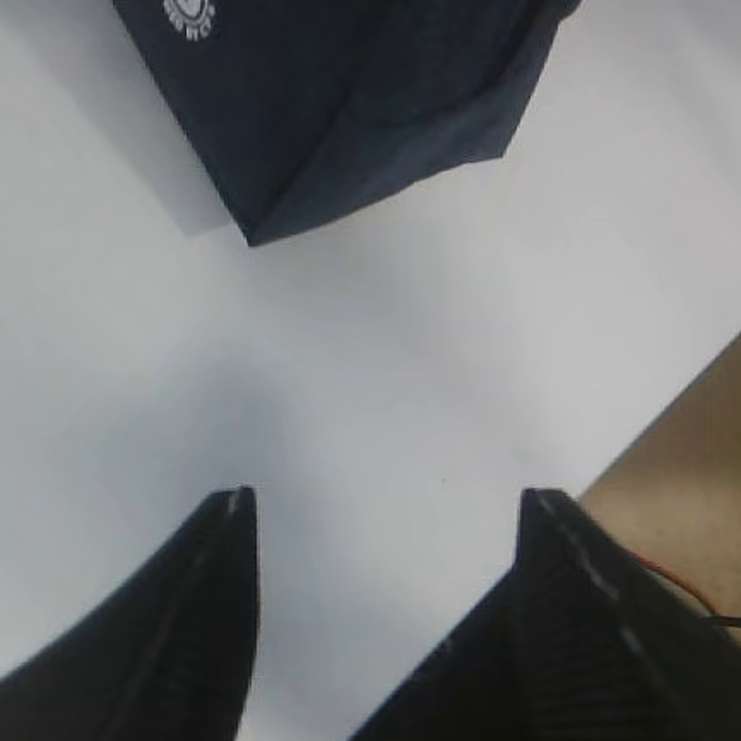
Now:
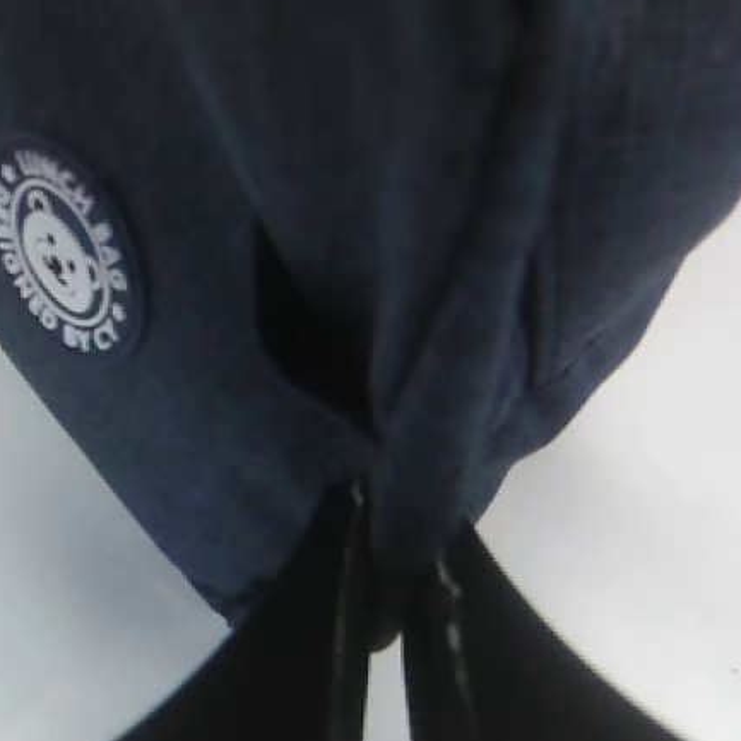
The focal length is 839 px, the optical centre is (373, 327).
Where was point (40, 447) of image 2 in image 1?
[143, 278]
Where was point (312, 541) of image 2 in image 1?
on the gripper
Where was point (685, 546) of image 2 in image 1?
[497, 405]
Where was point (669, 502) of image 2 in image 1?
[493, 379]
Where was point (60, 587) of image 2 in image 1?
[146, 357]
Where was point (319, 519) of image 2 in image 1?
on the gripper
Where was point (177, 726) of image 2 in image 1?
on the gripper
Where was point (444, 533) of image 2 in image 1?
on the gripper
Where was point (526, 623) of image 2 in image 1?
on the gripper
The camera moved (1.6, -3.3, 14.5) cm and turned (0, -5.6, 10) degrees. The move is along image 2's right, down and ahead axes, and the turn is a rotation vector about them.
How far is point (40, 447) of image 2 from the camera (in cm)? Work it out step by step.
Match in image 1: (143, 278)
Lens distortion: small
With the camera's turn undone = (143, 278) rotated by (0, 5.6, -10) degrees = (224, 312)
Parallax in x = 224 - 40 = 184 px
Pixels from centre = 224 - 373 = -149 px
Depth = (focal length * move right - pixels from centre * move ahead) / parallax = (839 * 1.6 - (-149) * 14.5) / 184 = (1342.4 - (-2160.5)) / 184 = 3502.9 / 184 = 19.0 cm
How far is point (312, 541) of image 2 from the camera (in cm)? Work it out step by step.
Match in image 1: it moves with the camera, so can't triangulate
Depth ≈ 9.9 cm
